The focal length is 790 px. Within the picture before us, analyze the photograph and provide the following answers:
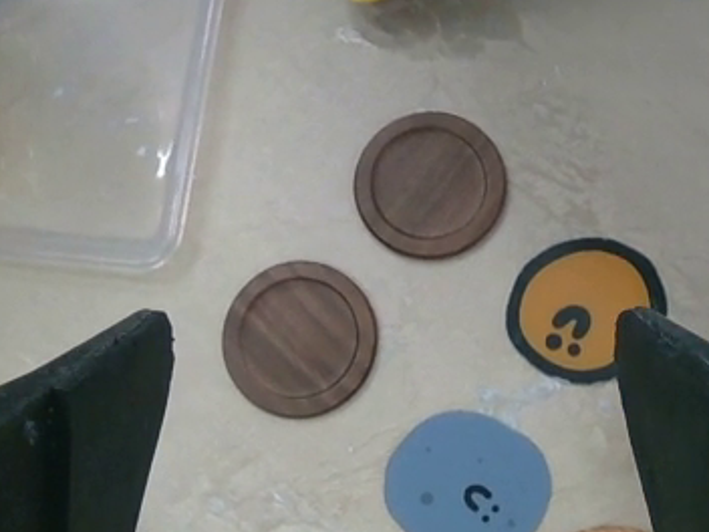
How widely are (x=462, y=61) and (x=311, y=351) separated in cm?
20.0

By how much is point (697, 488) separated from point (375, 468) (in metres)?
0.35

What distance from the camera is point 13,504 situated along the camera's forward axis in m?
0.09

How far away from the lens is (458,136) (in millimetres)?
471

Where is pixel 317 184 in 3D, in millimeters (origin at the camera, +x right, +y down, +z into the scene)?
(-22, -50, 483)

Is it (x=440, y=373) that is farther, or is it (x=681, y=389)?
(x=440, y=373)

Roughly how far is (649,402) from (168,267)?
15.43 inches

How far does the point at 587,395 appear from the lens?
441mm

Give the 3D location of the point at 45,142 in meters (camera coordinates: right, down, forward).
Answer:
(-0.196, -0.079, 0.511)

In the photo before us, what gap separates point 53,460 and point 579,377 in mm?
380

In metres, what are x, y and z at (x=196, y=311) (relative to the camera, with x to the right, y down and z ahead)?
(-0.094, 0.027, 0.478)

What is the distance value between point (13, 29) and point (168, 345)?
455 millimetres

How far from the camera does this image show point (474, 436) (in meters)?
0.44

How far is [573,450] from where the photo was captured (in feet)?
1.43

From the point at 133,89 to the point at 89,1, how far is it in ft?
0.24

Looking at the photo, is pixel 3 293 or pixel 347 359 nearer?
pixel 347 359

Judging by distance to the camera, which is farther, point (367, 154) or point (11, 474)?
point (367, 154)

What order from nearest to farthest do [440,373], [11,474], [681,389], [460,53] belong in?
1. [11,474]
2. [681,389]
3. [440,373]
4. [460,53]

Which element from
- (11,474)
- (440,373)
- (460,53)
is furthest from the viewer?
(460,53)

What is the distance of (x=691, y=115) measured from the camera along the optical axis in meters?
0.46

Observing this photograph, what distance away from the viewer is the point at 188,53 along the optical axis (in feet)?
1.67

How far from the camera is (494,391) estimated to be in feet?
1.47

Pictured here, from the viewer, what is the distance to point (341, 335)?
460 millimetres
